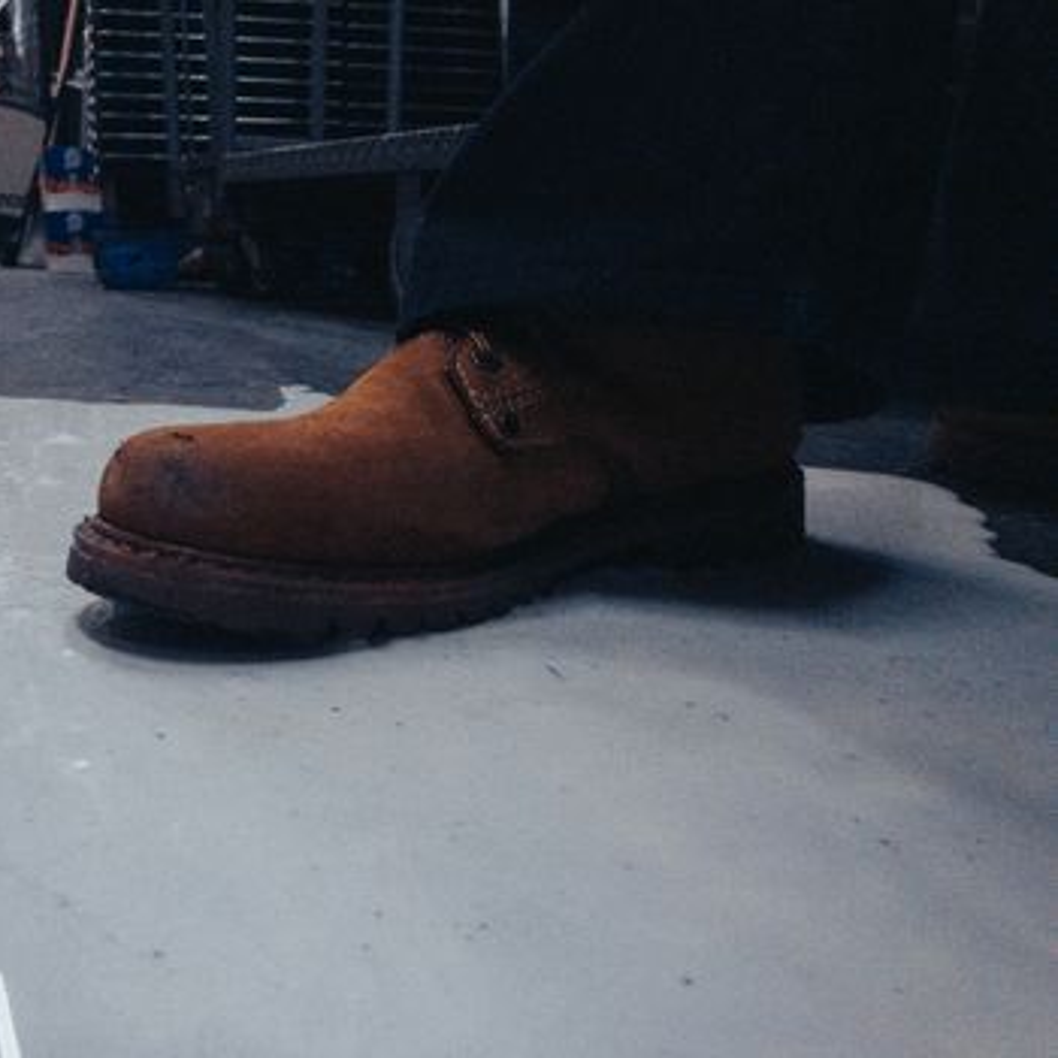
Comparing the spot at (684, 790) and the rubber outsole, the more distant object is the rubber outsole.
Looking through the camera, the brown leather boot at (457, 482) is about 730 mm away.
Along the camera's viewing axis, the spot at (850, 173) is 746 mm out.
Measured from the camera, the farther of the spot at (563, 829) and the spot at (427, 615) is the spot at (427, 615).
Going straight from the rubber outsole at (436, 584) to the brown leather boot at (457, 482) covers 43 mm.
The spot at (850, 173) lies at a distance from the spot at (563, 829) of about 332 mm.
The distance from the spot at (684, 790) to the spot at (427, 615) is 156 mm.
